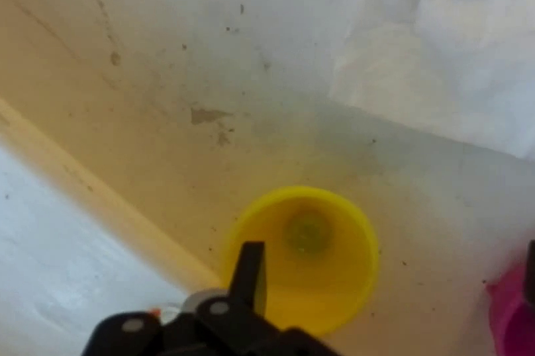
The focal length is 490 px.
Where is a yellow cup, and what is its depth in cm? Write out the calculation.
Position in the image: (311, 225)
Edges: (249, 207), (361, 307)
Apparent size = sqrt((361 - 249)^2 + (307 - 207)^2) = 150 px
Actual size ≈ 6.1 cm
Distance from the camera = focal length * actual size / apparent size = 490 * 6.1 / 150 = 19.9 cm
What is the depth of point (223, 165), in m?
0.202
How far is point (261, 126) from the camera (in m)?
0.197
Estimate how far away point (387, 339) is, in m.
0.227
